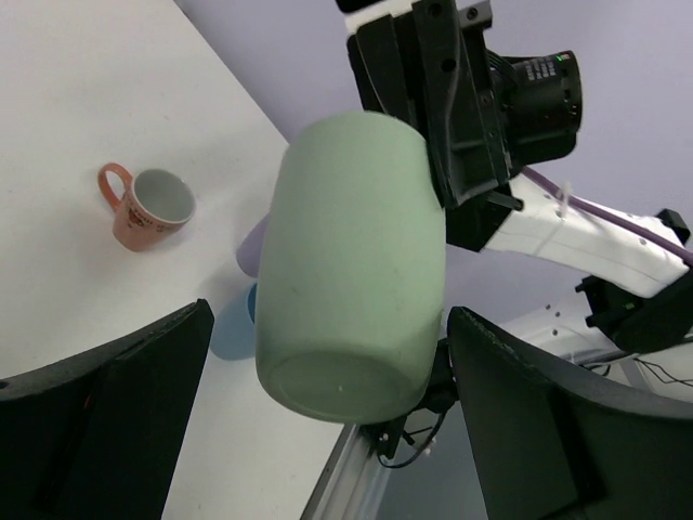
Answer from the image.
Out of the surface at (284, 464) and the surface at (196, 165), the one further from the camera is the surface at (196, 165).
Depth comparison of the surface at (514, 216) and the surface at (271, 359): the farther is the surface at (514, 216).
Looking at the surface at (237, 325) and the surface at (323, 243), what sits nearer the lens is the surface at (323, 243).
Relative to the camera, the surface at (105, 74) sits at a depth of 56.8 centimetres.
